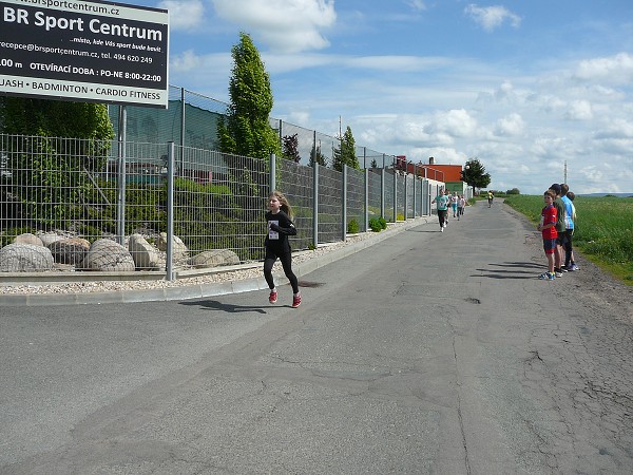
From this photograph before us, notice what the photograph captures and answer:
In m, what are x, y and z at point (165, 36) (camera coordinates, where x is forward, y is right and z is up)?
(13.73, -3.14, 4.17)

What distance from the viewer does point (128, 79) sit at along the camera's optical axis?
1344 cm

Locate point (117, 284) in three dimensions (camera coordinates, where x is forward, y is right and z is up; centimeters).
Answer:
(1114, -335, -79)

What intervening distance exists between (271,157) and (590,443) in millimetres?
10486

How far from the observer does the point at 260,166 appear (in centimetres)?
1391

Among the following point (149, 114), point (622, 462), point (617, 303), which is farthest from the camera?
point (149, 114)

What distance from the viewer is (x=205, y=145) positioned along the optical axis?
753 inches

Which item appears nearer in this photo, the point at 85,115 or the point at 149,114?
the point at 85,115

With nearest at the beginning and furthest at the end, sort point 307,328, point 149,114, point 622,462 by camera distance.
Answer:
point 622,462 → point 307,328 → point 149,114

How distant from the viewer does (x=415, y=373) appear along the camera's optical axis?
251 inches

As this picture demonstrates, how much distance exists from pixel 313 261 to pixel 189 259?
321cm

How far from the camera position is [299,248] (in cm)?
1642

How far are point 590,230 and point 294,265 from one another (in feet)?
45.2

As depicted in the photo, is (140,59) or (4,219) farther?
(140,59)

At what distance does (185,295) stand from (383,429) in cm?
645

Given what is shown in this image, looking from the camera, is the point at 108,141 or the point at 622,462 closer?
the point at 622,462

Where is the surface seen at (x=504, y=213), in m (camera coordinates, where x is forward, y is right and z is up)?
(49.94, 14.21, 1.79)

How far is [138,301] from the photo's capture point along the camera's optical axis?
10.3 m

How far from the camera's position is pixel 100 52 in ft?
43.4

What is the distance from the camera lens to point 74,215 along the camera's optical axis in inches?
460

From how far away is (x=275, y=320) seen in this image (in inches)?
353

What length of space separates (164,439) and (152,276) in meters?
7.24

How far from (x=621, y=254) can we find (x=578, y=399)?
12179 mm
